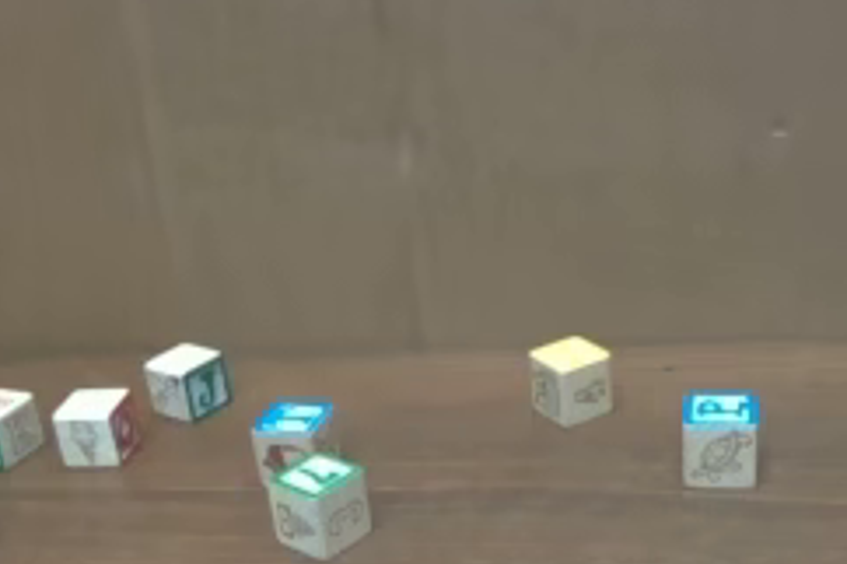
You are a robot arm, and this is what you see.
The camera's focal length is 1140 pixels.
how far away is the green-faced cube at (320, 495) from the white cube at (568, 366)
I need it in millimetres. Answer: 144 millimetres
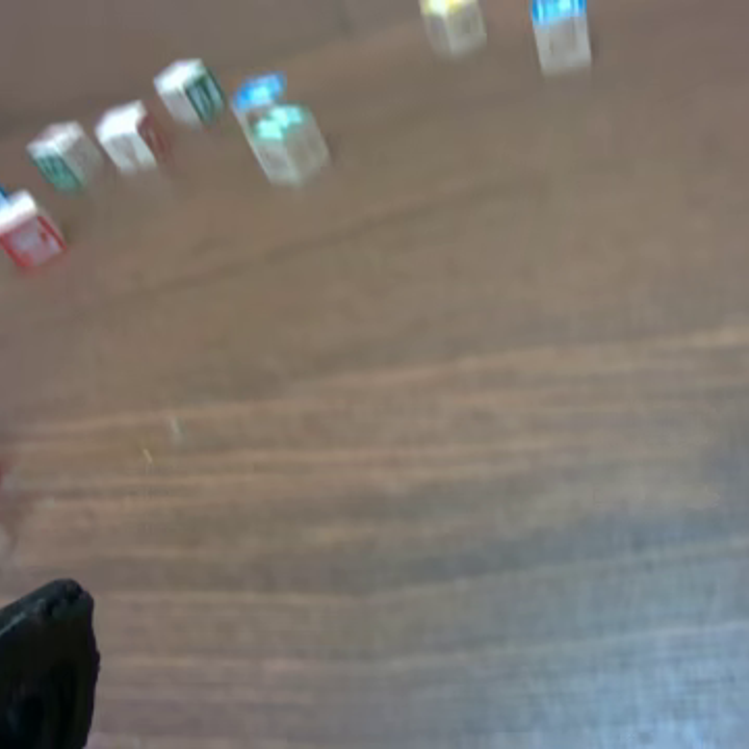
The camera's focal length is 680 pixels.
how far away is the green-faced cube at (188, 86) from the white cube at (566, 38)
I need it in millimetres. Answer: 276 millimetres
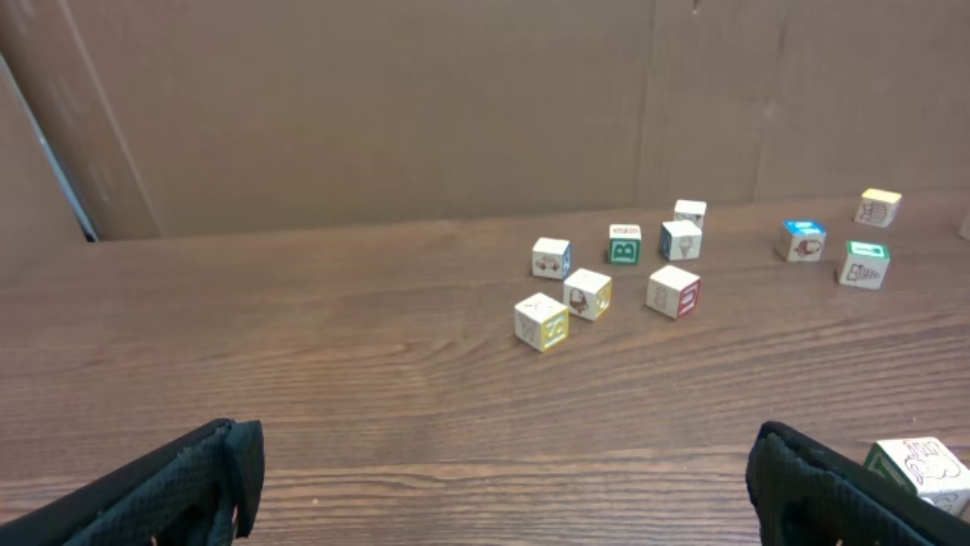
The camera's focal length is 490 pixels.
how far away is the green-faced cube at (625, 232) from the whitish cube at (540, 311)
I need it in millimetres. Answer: 162 millimetres
